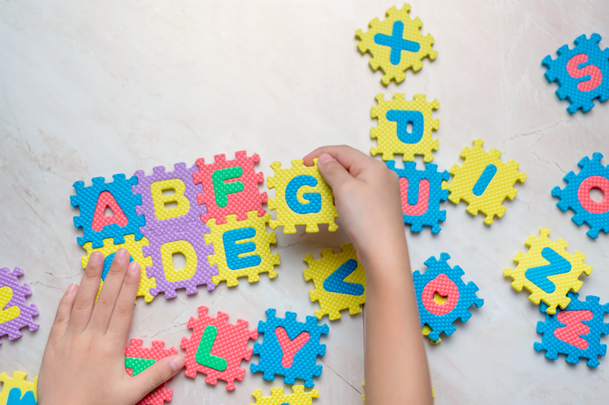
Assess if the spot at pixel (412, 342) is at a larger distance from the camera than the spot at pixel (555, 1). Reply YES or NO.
NO
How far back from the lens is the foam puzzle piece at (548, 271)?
36.7 centimetres
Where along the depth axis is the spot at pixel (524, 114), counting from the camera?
38.7 centimetres
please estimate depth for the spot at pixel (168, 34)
37.5 centimetres
